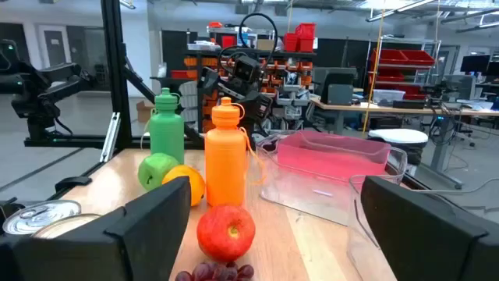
- If the only one of the green bottle near (x=167, y=121) and the red apple left unmoved is the one nearest the lens, is the green bottle near (x=167, y=121) left unmoved?
- no
- If this photo were printed as a transparency, would the green bottle near (x=167, y=121) appear on the right or left when viewed face-up?
- left
